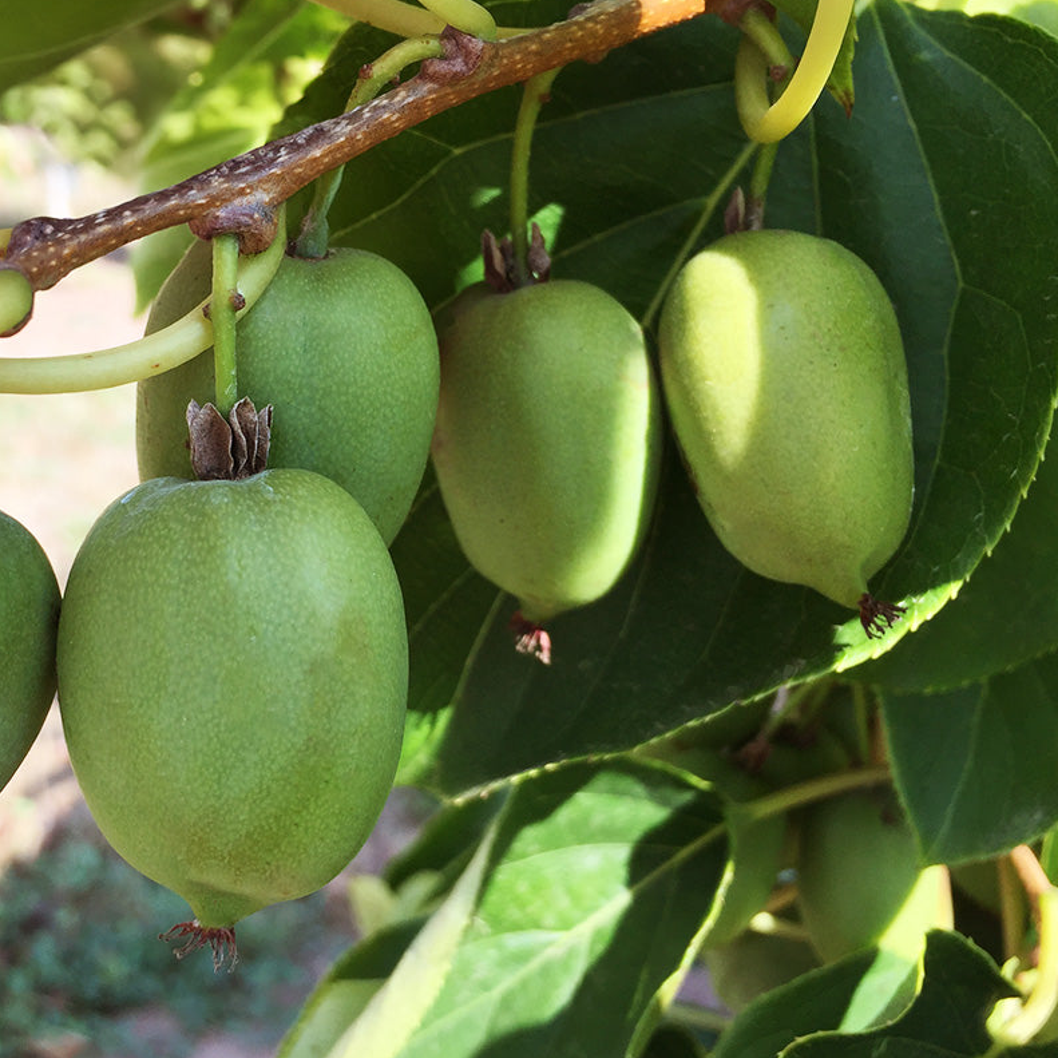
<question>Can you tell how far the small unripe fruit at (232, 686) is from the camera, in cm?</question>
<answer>Approximately 14.4 cm.</answer>
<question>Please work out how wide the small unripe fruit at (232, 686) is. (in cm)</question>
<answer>I'd put it at 2.1 cm.</answer>
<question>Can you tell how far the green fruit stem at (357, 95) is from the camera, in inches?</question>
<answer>6.4 in from the camera.</answer>
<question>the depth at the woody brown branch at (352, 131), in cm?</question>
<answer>16.0 cm or so.</answer>
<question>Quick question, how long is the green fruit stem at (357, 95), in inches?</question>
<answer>I'd say 0.7 in.</answer>
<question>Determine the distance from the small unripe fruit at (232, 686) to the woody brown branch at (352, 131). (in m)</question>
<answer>Somewhere around 0.041 m.</answer>
